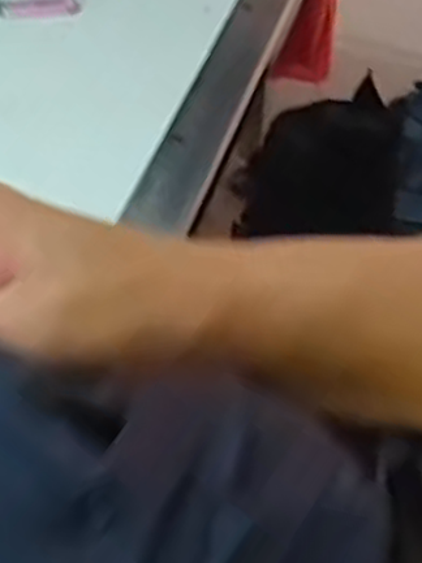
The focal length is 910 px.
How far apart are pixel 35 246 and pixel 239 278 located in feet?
0.177

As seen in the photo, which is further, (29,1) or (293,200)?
(293,200)

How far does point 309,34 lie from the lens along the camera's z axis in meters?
1.361

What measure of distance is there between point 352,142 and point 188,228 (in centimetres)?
49.2

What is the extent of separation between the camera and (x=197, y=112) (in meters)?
0.762

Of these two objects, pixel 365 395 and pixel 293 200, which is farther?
pixel 293 200

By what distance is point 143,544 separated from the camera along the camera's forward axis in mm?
154

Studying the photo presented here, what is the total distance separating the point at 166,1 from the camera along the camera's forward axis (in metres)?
0.862

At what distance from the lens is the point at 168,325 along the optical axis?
0.210 metres

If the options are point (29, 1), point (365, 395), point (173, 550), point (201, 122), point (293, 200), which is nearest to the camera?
point (173, 550)

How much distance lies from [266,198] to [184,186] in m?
0.513

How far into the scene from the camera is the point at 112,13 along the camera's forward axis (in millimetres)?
850

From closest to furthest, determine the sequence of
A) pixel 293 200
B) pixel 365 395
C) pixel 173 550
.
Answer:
pixel 173 550, pixel 365 395, pixel 293 200

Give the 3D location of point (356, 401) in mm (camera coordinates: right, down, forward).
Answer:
(41, 34, 266)

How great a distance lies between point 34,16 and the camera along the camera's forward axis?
2.761 feet

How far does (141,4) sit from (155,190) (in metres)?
0.233

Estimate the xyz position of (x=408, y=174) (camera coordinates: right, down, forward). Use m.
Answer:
(0.240, -0.131, 1.113)

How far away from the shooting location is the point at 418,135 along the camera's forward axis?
112.3 centimetres

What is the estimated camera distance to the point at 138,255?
218 millimetres

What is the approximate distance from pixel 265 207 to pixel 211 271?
1019 millimetres

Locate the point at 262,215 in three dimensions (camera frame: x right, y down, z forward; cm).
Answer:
(7.0, -9.1, 124.1)

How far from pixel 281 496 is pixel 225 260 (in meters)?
0.081
